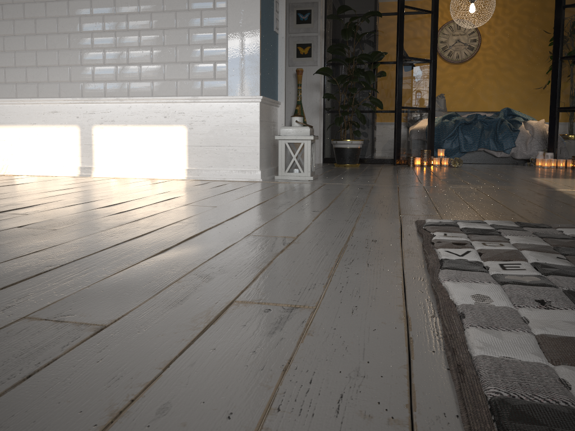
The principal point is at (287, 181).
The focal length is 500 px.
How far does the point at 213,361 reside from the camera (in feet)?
2.22

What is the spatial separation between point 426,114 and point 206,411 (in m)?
5.63

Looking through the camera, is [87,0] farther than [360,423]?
Yes

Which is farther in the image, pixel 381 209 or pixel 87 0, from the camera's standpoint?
pixel 87 0

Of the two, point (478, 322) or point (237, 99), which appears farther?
point (237, 99)

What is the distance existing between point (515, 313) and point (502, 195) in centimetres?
207

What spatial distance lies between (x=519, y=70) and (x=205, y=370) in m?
8.64

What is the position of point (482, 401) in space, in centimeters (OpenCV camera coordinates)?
(22, 24, 55)

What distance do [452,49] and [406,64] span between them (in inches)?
124

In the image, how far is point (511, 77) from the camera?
8127 mm

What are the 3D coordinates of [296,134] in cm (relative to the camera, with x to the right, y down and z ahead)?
(6, -35, 365)

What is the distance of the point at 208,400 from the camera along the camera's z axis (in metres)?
0.58

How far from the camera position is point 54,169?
12.6 feet

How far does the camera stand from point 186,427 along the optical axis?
524 mm

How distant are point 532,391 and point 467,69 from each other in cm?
842

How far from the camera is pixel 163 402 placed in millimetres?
572

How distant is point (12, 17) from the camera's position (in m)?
3.80

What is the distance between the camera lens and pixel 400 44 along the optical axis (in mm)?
5482

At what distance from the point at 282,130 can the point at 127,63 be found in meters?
1.23

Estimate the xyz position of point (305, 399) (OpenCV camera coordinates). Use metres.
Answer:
(0.02, 0.25, 0.57)

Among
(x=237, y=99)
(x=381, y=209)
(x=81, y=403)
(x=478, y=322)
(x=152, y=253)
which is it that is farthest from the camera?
(x=237, y=99)

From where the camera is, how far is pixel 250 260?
1.24m

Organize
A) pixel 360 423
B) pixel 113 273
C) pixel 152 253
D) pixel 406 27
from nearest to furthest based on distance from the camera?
pixel 360 423 < pixel 113 273 < pixel 152 253 < pixel 406 27
